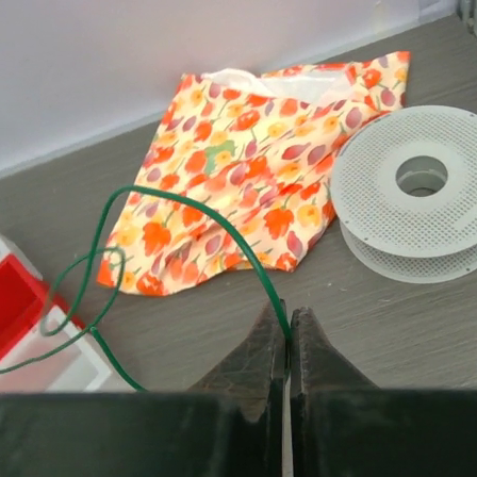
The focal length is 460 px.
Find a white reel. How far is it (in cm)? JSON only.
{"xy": [471, 170], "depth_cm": 48.6}
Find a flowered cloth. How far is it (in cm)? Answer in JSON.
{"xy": [247, 160], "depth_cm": 59.5}
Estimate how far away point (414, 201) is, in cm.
48.5
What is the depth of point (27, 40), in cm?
63.3
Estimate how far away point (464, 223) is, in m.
0.46
